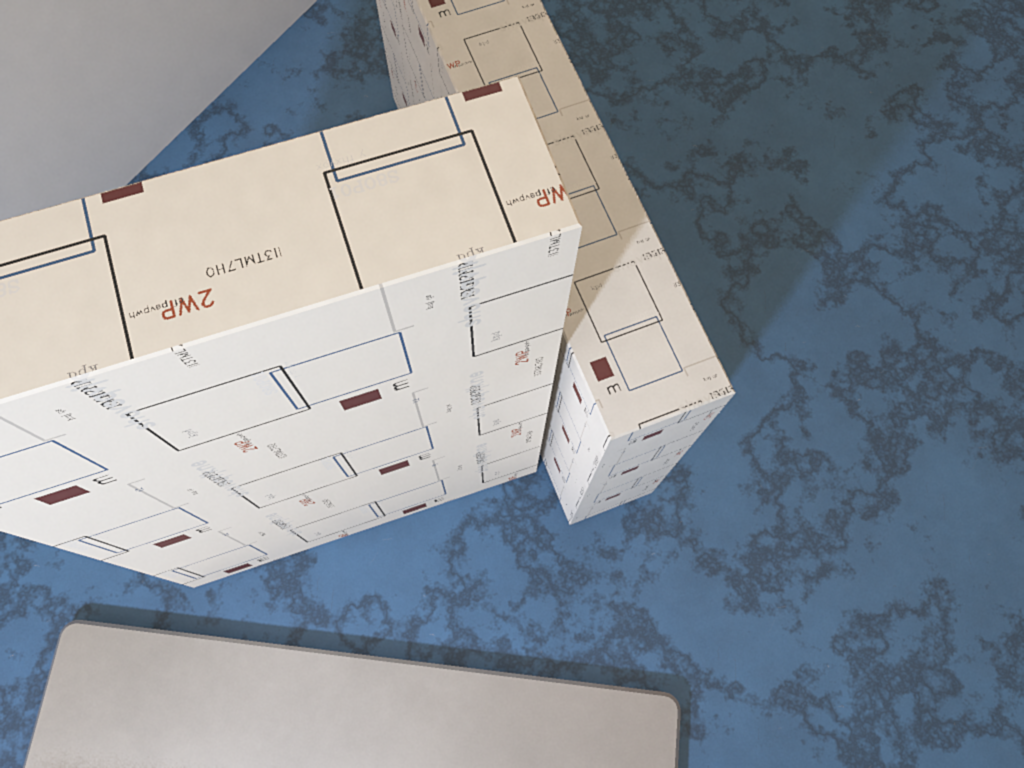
Input: what's the gap in depth from the box at (285,339) to pixel (225,19)
A) 0.178 m
B) 0.316 m
Output: B
Input: I'd like to know the distance between the box at (285,339) and pixel (225,19).
A) 0.402 m
B) 0.217 m
Output: A
Input: Between pixel (308,319) and pixel (241,70), which is further from where the shot was taken?
A) pixel (241,70)
B) pixel (308,319)
Output: A
Input: Would you say pixel (205,107) is behind pixel (291,674), depth-wise, from the camera's view?
A) No
B) Yes
Output: B
Input: how far away is pixel (425,608) from the camera in this shot
A) 0.480 m
B) 0.267 m
C) 0.862 m
D) 0.149 m
Output: A
Input: Camera distance of pixel (298,535)?
A) 0.450 m
B) 0.083 m
C) 0.146 m
D) 0.256 m
Output: A
Input: Measure how far pixel (425,608) and pixel (298,535) are from each other.
A) 0.083 m
B) 0.040 m
Output: A
